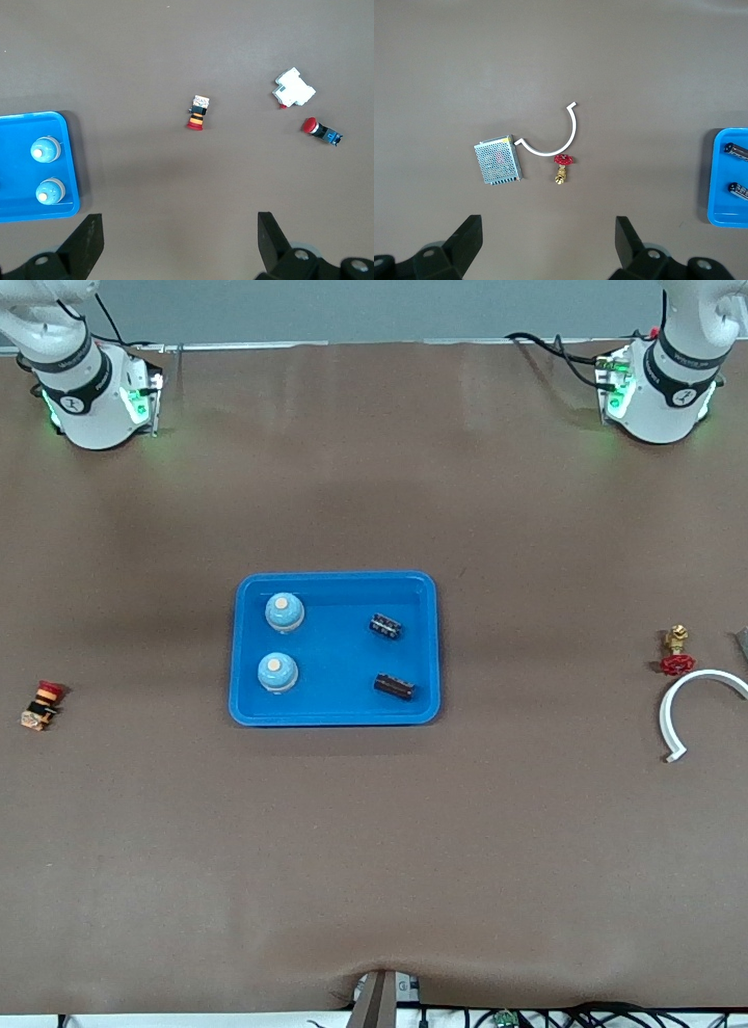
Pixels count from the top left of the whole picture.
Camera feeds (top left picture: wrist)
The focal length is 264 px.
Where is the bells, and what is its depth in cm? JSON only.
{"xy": [45, 150], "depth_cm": 60.6}
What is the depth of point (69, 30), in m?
0.608
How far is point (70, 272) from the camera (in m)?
0.110
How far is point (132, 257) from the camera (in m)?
0.677
